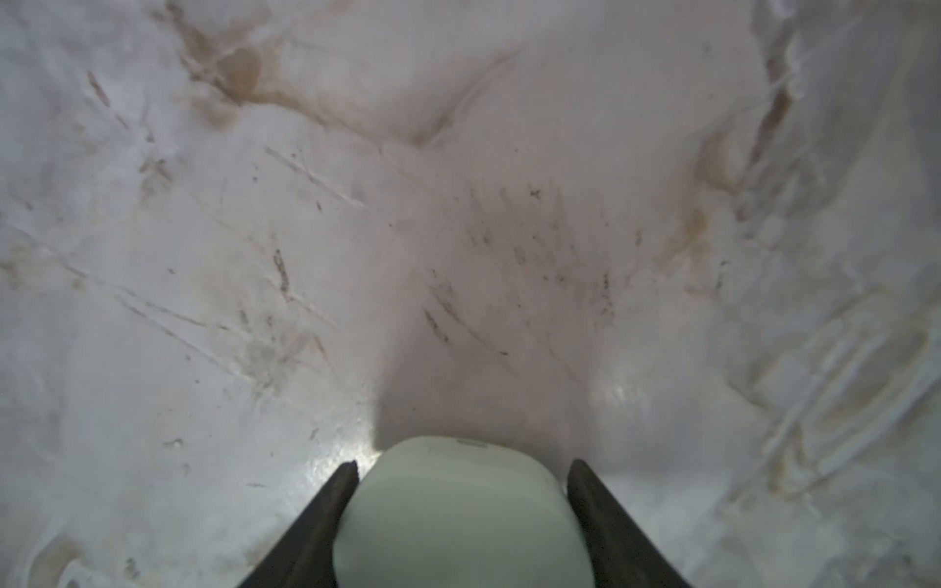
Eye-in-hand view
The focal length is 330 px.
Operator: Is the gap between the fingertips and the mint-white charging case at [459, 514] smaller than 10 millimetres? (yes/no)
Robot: no
